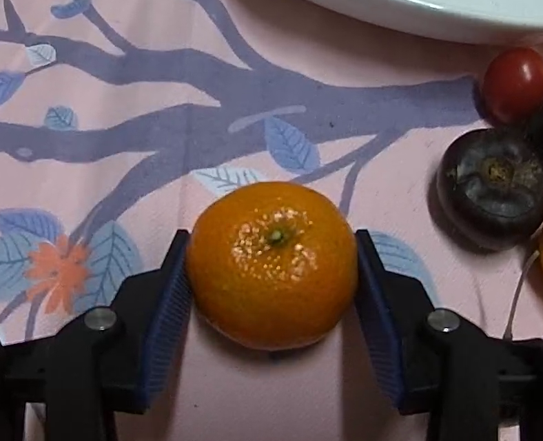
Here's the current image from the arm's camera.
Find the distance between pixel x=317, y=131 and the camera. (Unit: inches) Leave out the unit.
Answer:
6.0
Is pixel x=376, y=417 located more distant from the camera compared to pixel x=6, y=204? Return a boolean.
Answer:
false
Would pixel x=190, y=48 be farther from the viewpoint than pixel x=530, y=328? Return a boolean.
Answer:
true
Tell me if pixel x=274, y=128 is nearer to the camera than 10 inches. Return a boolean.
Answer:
true
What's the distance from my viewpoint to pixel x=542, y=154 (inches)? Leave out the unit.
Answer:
4.9
